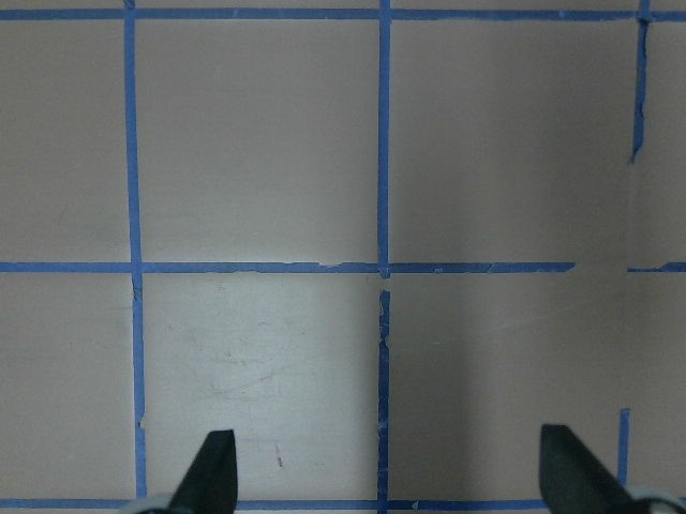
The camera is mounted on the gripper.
In this picture, how far from the camera is point column 573, row 337, in centimetres?
=> Roughly 49 cm
Could you estimate how far point column 511, row 306 is from the camera, in centimetres?
=> Roughly 49 cm
Say how far point column 354, row 205 is from point column 250, row 123. (Unit: centimetres)
=> Roughly 13 cm
